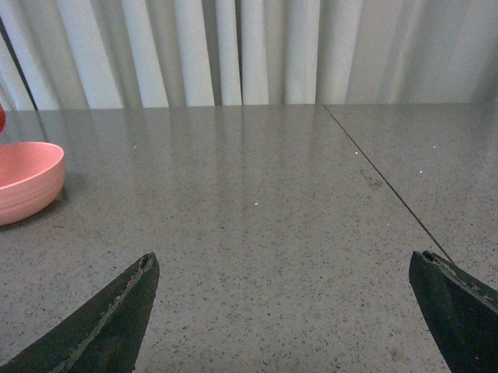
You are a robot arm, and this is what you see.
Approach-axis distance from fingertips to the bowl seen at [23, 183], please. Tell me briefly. 18.8 cm along the approach axis.
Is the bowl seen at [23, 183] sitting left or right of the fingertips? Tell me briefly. Left, no doubt.
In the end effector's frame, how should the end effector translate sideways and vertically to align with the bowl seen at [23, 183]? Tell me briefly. Go 23.0 cm left and 7.5 cm down.
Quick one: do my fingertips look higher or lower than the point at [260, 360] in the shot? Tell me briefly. In the shot, the fingertips appear higher than the point at [260, 360].
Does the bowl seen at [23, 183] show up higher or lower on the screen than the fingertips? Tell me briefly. The bowl seen at [23, 183] is higher in the picture.
